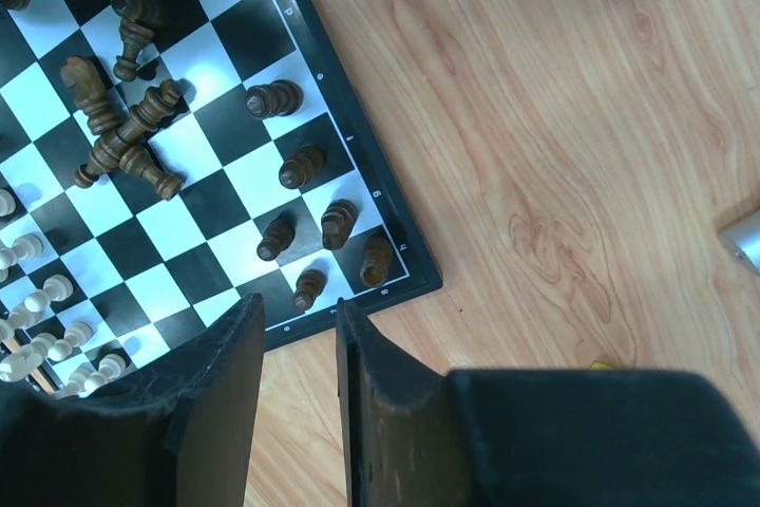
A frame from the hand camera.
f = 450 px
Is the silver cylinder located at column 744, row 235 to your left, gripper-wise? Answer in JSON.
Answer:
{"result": false}
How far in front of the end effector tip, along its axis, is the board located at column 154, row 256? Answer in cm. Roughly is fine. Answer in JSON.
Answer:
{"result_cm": 9}
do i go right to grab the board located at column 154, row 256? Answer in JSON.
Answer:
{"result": false}
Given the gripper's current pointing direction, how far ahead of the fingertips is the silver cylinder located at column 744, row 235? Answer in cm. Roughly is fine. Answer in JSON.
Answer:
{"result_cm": 6}
